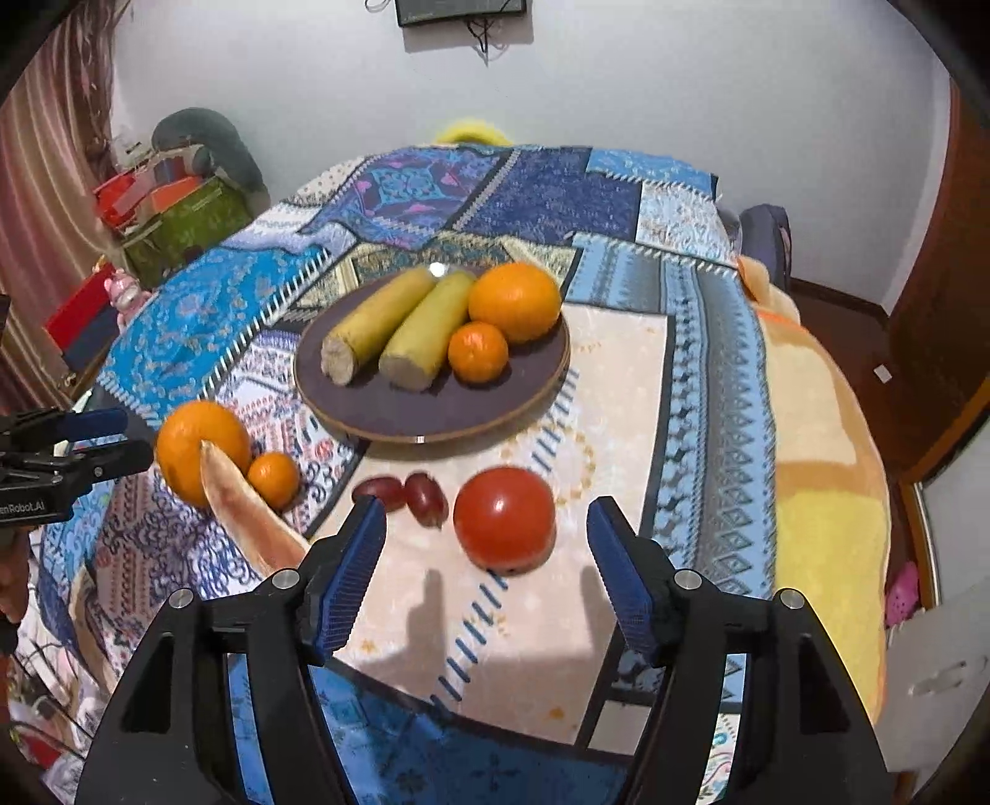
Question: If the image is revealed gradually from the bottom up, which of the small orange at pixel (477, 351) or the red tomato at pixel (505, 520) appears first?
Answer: The red tomato.

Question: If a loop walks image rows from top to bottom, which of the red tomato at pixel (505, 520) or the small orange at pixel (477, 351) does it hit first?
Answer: The small orange.

